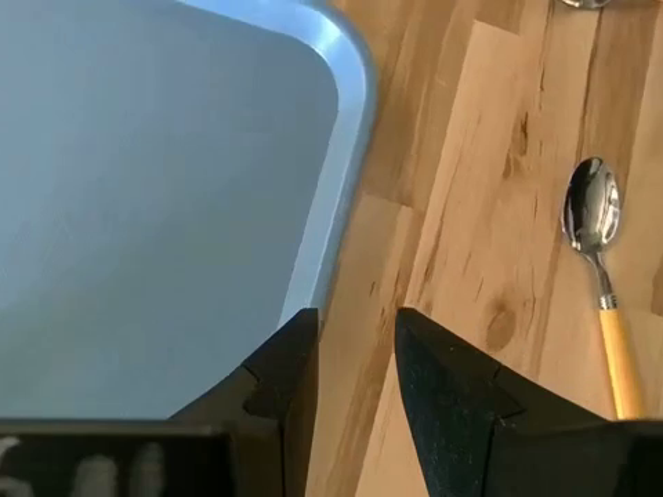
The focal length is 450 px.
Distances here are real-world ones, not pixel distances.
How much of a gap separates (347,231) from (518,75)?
16.7 cm

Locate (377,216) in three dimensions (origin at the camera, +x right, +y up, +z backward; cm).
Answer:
(2.9, 2.1, -28.8)

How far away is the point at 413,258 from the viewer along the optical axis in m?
0.287

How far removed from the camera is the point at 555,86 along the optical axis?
0.319 m

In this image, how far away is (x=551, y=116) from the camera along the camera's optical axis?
31.5 centimetres

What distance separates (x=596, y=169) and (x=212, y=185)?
0.244 meters

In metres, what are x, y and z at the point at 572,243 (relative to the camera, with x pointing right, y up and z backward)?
(0.160, 0.003, -0.299)

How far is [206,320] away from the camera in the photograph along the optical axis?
0.263m

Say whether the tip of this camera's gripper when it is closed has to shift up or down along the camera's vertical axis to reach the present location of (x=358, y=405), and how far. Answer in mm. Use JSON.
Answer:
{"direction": "down", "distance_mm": 75}

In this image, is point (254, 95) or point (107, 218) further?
point (254, 95)

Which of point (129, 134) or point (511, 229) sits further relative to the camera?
point (511, 229)

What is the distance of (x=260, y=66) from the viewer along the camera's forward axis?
288mm

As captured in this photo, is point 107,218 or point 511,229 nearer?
point 107,218

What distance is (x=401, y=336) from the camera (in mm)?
99

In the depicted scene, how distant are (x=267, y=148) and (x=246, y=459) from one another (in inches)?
10.20

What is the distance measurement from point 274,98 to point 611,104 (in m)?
0.239

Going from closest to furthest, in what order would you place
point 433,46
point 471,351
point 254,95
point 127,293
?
1. point 471,351
2. point 127,293
3. point 254,95
4. point 433,46

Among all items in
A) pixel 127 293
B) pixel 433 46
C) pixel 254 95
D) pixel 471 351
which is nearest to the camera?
pixel 471 351

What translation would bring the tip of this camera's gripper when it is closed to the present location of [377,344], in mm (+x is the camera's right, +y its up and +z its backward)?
(21, -39, -167)

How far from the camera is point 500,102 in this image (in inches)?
12.24

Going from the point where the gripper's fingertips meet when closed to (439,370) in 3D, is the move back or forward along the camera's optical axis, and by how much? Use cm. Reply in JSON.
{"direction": "back", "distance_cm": 3.3}

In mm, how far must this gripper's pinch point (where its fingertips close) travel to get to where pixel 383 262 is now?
177

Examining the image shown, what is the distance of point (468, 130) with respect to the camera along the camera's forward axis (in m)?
0.305

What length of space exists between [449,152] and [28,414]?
299 millimetres

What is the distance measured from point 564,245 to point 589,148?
0.073m

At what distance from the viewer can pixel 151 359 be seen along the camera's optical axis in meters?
0.256

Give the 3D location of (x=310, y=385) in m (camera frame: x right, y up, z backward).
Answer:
(-0.004, -0.025, -0.082)
